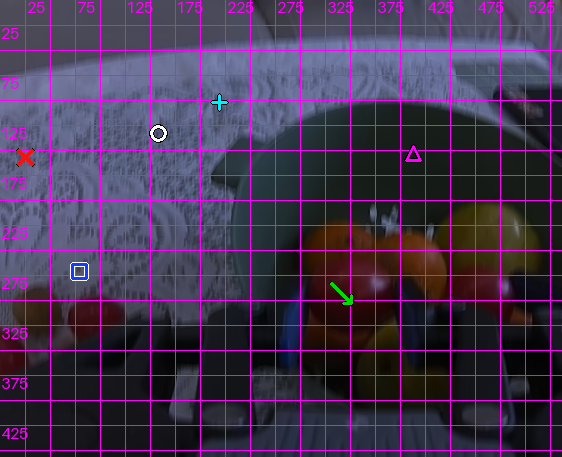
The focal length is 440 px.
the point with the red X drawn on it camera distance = 31.1 centimeters
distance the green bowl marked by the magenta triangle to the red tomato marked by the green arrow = 15.1 centimeters
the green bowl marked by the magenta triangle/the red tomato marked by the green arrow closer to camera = the red tomato
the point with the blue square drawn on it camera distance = 24.9 centimeters
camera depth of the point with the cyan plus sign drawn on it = 37.3 centimeters
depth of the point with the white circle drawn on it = 34.1 centimeters
